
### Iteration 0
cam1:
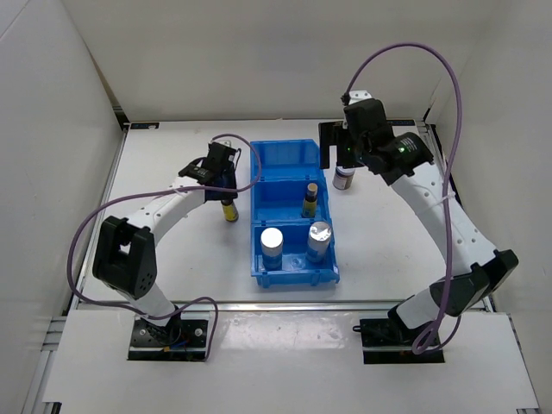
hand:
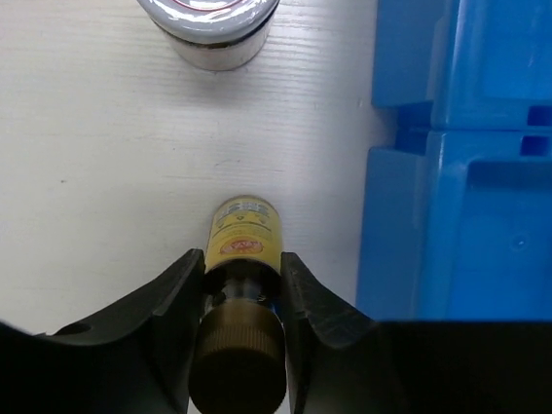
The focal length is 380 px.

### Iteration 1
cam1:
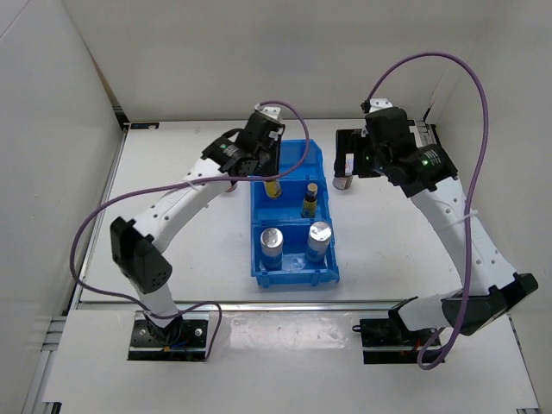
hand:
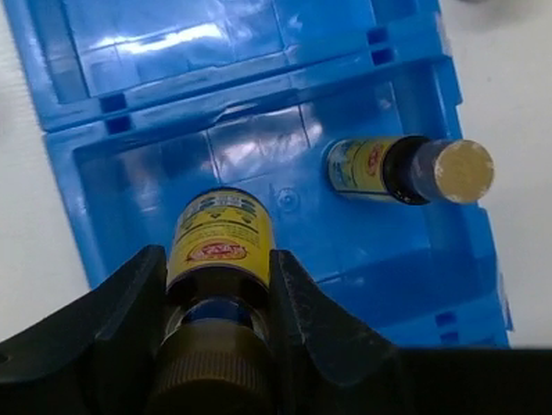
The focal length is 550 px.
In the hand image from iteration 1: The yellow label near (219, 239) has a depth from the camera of 17 cm.
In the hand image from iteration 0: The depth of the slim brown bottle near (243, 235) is 17 cm.
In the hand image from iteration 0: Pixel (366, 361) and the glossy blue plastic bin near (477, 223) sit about 25 cm from each other.
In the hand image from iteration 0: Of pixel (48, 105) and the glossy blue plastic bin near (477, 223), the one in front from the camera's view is pixel (48, 105).
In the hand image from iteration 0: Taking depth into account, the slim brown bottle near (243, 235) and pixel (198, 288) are 5 cm apart.
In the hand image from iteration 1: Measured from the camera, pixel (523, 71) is 41 cm away.
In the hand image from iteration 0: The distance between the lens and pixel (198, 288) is 13 cm.
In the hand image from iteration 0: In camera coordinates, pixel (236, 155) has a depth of 24 cm.
